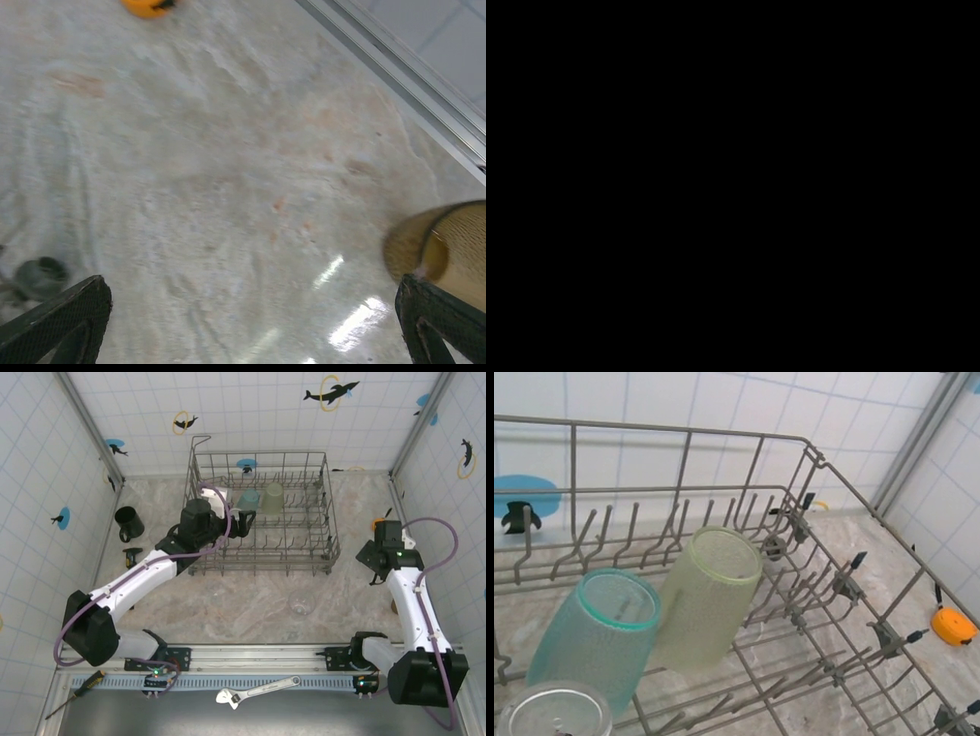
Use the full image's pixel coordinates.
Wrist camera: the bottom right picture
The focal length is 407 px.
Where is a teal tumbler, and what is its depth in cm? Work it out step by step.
Pixel: (596, 636)
Opposite edges: (553, 618), (649, 654)
Apparent size = sqrt((649 - 553)^2 + (654 - 618)^2) = 103 px
True size: about 6.6 cm
Distance = focal length * true size / apparent size = 407 * 6.6 / 103 = 26.1 cm
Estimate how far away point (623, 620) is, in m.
0.25
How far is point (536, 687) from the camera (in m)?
0.23
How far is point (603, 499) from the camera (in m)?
0.51
